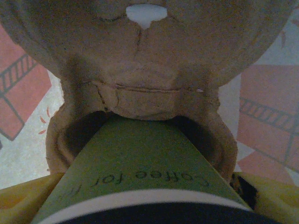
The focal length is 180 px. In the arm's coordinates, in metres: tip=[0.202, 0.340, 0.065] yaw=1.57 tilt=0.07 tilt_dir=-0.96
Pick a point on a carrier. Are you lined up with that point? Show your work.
Carrier: pixel (145, 84)
Spot straight below the gripper: (153, 126)
Gap right in the image: about -0.003 m
Gap up in the image: about 0.045 m
Image right, in the arm's axes = (cos(yaw), sin(yaw)) = (cos(1.57), sin(1.57)) = (0.001, 1.000)
Image up, in the arm's axes = (-sin(yaw), cos(yaw)) = (-1.000, 0.001)
Move = gap right * image right + gap up * image up = -0.003 * (0.001, 1.000) + 0.045 * (-1.000, 0.001) = (-0.045, -0.003) m
New position = tip + move = (0.202, 0.340) + (-0.045, -0.003) = (0.157, 0.337) m
Distance to move = sqrt((-0.045)^2 + (-0.003)^2) = 0.045 m
Lined up (within 0.02 m)? 0.045 >= 0.02, so no
